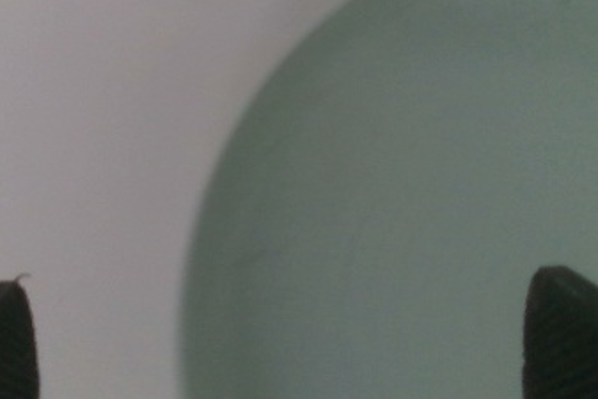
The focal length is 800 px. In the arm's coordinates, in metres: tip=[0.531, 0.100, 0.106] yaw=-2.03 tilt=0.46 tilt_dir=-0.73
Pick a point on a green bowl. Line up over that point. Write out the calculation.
Green bowl: at (483, 167)
Spot straight below the gripper: (224, 277)
Offset right in the picture ≈ 0.071 m
Offset up in the picture ≈ 0.027 m
Picture right, in the arm's axes = (cos(yaw), sin(yaw)) = (cos(-2.03), sin(-2.03)) = (-0.443, -0.896)
Picture up, in the arm's axes = (-sin(yaw), cos(yaw)) = (0.896, -0.443)
Move = offset right · picture right + offset up · picture up = 0.071 · (-0.443, -0.896) + 0.027 · (0.896, -0.443) = (-0.007, -0.076) m
Goal = tip + move = (0.531, 0.100) + (-0.007, -0.076) = (0.524, 0.024) m
Distance to move = √((-0.007)² + (-0.076)²) = 0.076 m
Lined up already (within 0.02 m)? 0.076 ≥ 0.02, so no
